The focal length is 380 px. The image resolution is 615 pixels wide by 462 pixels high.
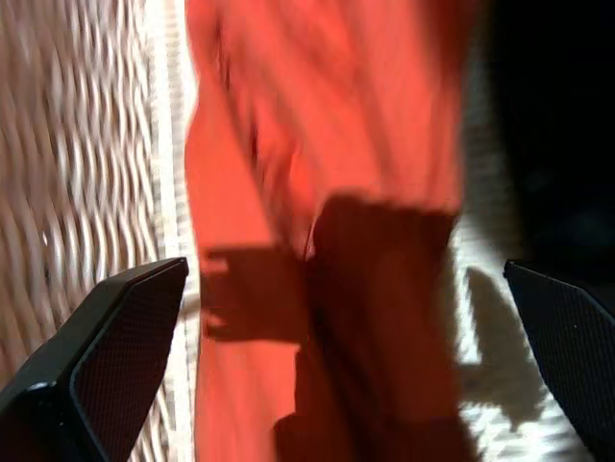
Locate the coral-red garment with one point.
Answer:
(327, 192)

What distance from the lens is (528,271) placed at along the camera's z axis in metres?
0.092

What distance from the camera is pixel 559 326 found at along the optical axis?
0.085m

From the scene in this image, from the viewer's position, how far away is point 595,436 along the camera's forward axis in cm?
7.6

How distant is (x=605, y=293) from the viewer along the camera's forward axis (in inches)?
2.88

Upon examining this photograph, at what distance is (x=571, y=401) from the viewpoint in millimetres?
83

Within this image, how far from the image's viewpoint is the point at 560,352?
0.086 metres
